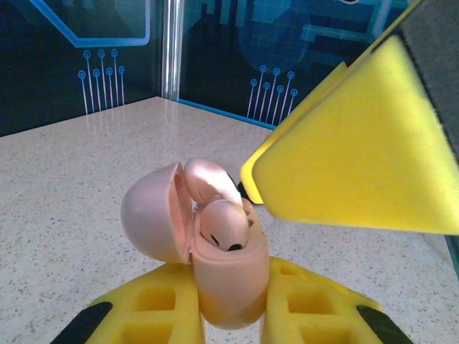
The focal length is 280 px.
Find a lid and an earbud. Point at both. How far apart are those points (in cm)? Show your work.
Lid: at (156, 208), depth ≈ 6.6 cm
Earbud: at (224, 223), depth ≈ 6.9 cm
Offset across the image ≈ 1.6 cm
Depth offset = 6.9 − 6.6 = 0.3 cm
Straight-line distance = √(offset across the image² + depth offset²) = √(1.6² + 0.3²) = 1.6 cm
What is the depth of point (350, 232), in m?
0.38
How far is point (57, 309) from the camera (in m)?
0.23
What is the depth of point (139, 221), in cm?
6.7
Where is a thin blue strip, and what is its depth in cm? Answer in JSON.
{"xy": [209, 109], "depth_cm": 81.1}
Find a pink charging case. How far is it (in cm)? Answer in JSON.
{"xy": [160, 221], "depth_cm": 6.5}
